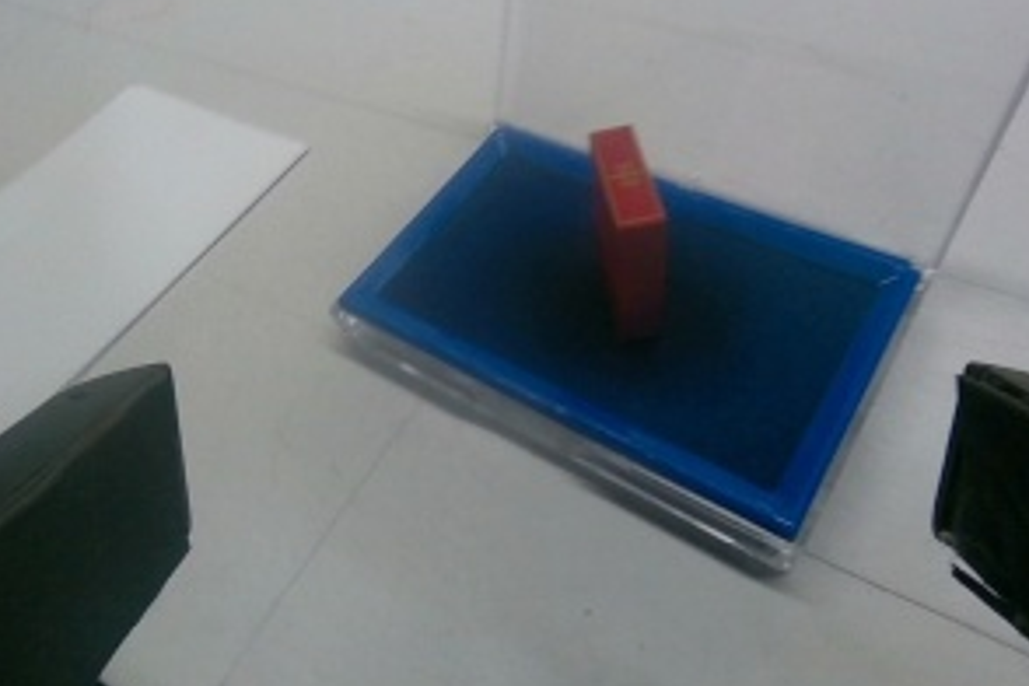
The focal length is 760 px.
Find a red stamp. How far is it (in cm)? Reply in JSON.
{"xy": [628, 232], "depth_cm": 16.4}
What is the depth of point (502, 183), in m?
0.236
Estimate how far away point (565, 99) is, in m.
0.262
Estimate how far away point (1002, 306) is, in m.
0.202
